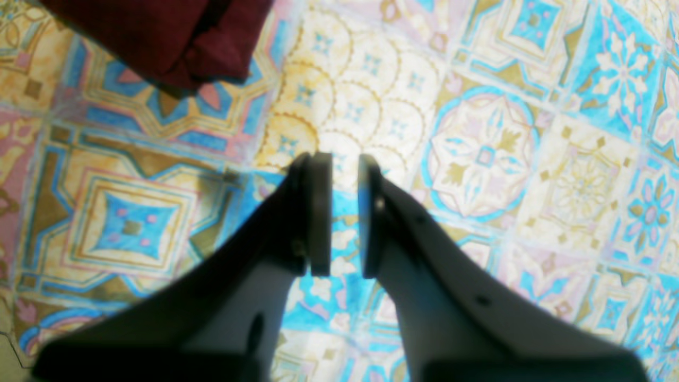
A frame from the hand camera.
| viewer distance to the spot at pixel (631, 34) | 193 mm |
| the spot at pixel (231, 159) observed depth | 146 mm |
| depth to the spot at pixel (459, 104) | 171 mm |
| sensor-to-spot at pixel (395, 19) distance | 154 mm |
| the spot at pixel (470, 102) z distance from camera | 173 mm |
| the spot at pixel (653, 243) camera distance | 233 mm |
